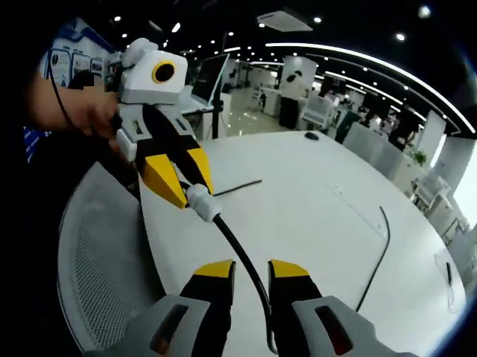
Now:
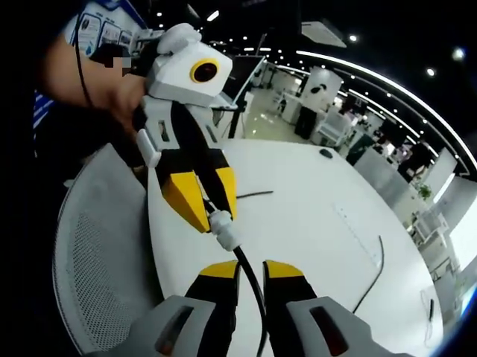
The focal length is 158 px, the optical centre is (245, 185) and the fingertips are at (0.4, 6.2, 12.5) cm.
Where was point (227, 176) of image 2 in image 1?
[199, 155]
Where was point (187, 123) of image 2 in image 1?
[157, 118]
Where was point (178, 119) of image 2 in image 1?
[149, 116]
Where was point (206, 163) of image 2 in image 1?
[179, 149]
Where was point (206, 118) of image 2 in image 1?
[175, 113]
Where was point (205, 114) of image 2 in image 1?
[173, 109]
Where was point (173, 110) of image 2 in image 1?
[144, 110]
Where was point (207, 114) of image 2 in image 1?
[175, 110]
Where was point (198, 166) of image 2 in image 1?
[171, 152]
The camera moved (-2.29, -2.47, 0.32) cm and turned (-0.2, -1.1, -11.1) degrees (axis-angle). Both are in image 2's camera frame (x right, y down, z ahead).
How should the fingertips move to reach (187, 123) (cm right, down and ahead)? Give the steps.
In image 1: (157, 118)
Lens distortion: too large to triangulate
Depth ~ 14.1 cm
Right of the camera ~ -5.8 cm
Down from the camera ~ -6.2 cm
From the fingertips = (right, down, depth) - fingertips = (-5.8, -6.2, 14.1) - (0.4, 6.2, 12.5) = (-6.2, -12.4, 1.6) cm
Between the fingers? no
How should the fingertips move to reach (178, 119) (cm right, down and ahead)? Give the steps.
In image 1: (149, 116)
Lens distortion: too large to triangulate
Depth ~ 13.9 cm
Right of the camera ~ -6.8 cm
Down from the camera ~ -6.7 cm
From the fingertips = (right, down, depth) - fingertips = (-6.8, -6.7, 13.9) - (0.4, 6.2, 12.5) = (-7.2, -12.9, 1.4) cm
Between the fingers? no
